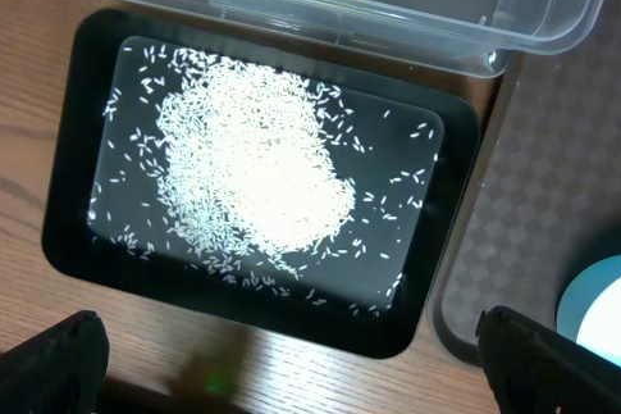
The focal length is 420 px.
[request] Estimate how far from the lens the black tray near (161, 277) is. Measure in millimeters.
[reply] Approximately 326mm.
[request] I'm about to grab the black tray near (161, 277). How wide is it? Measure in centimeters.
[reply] Close to 19.8cm.
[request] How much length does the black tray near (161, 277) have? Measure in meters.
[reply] Around 0.283m, longest side.
